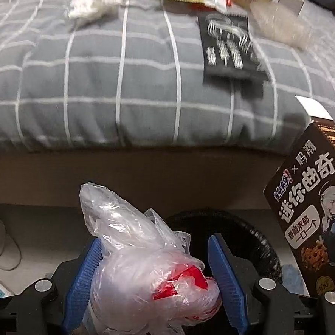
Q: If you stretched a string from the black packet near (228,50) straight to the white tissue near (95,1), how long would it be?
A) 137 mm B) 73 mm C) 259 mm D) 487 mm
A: A) 137 mm
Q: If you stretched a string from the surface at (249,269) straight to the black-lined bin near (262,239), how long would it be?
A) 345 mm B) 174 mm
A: A) 345 mm
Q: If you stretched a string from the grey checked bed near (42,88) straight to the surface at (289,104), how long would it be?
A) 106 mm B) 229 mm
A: B) 229 mm
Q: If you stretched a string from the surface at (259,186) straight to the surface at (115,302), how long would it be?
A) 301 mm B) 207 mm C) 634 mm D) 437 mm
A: A) 301 mm
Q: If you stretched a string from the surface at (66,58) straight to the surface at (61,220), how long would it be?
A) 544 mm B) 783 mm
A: A) 544 mm
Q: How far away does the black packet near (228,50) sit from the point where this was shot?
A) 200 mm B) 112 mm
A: A) 200 mm
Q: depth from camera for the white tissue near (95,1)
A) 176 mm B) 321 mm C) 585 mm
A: A) 176 mm
